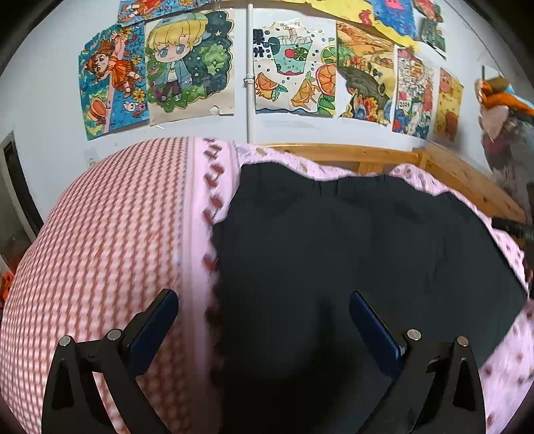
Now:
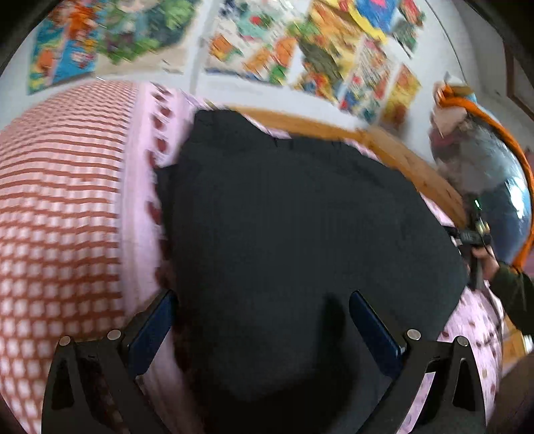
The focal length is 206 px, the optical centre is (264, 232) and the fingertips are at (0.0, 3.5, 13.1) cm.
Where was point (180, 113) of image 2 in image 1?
[229, 167]
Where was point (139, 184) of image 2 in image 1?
[197, 240]
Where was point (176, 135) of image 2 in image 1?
[227, 189]
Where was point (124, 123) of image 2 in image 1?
[180, 184]
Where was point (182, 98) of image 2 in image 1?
[231, 151]
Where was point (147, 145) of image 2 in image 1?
[201, 203]
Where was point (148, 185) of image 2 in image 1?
[204, 239]
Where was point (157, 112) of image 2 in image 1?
[207, 170]
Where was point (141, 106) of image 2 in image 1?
[193, 167]
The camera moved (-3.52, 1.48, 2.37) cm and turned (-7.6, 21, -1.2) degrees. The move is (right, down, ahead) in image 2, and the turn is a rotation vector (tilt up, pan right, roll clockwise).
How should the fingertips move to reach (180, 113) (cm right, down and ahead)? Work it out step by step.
In image 1: (229, 167)
Lens distortion: too large to triangulate
Depth by eye: about 19.2 cm
Right of the camera: about -9.6 cm
Down from the camera: about -13.6 cm
Offset = (right, down, depth) - fingertips = (-9.6, -13.6, 19.2) - (0.0, 3.5, 13.1) = (-9.6, -17.1, 6.1) cm
Between the fingers? no
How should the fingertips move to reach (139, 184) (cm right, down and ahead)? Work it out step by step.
In image 1: (197, 240)
Lens distortion: too large to triangulate
Depth by eye: about 11.7 cm
Right of the camera: about -8.4 cm
Down from the camera: about -3.2 cm
Offset = (right, down, depth) - fingertips = (-8.4, -3.2, 11.7) - (0.0, 3.5, 13.1) = (-8.4, -6.7, -1.4) cm
Between the fingers? no
